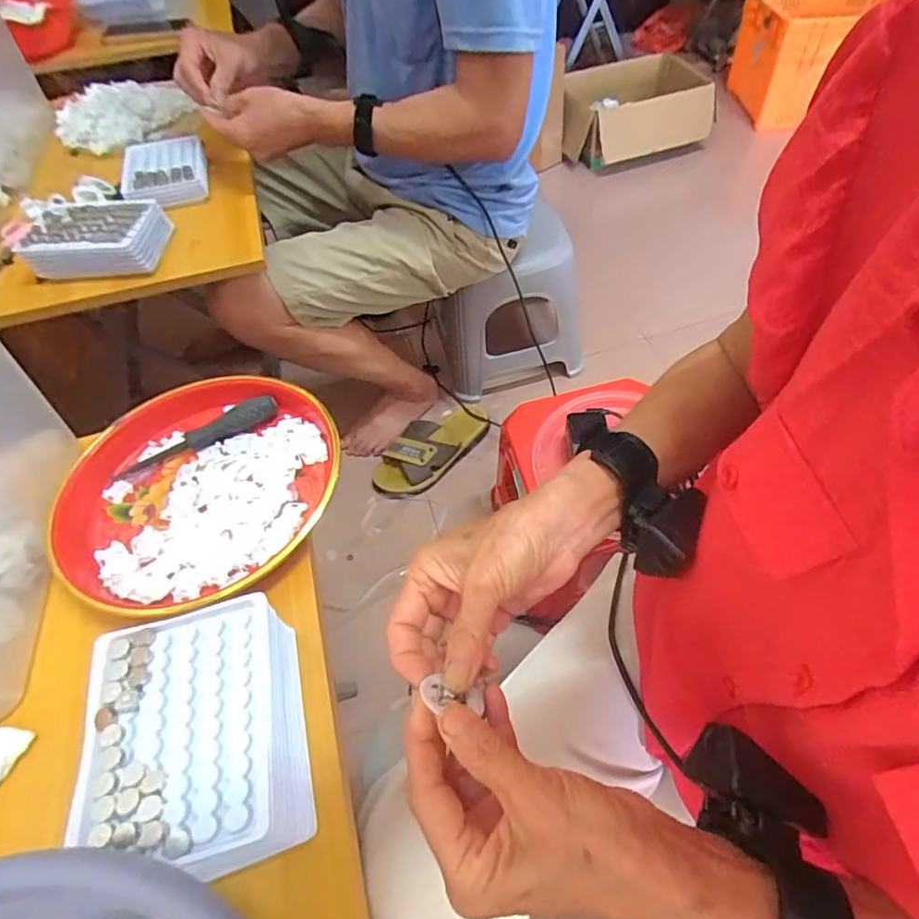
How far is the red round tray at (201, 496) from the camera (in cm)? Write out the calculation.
Endpoints: (57, 496), (331, 496)
True span ≈ 23.1 cm
Span in pixels = 331 − 57 = 274 px
Focal length ≈ 510 px
Distance from the camera = focal length × true span / span in pixels = 510 × 23.1 / 274 = 43.0 cm
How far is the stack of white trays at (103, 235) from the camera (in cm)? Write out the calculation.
Endpoints: (17, 245), (172, 235)
True span ≈ 18.4 cm
Span in pixels = √((172 − 17)² + (245 − 235)²) = 155 px
Distance from the camera = focal length × true span / span in pixels = 510 × 18.4 / 155 = 60.5 cm
